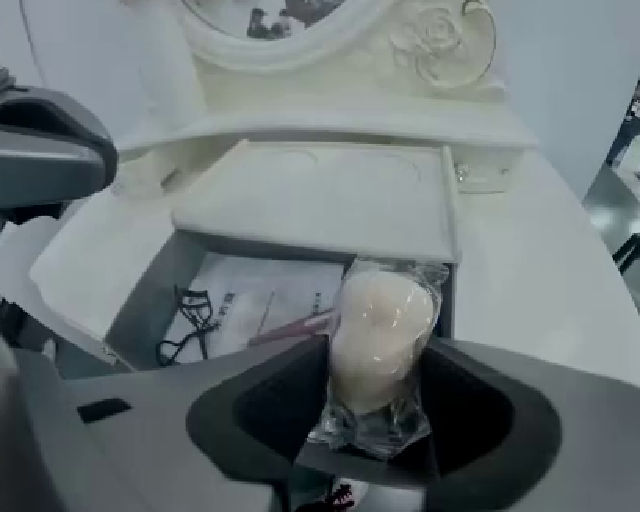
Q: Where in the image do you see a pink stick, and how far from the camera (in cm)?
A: (290, 329), 17.5 cm
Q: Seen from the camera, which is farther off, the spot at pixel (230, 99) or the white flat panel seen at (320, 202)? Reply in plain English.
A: The spot at pixel (230, 99).
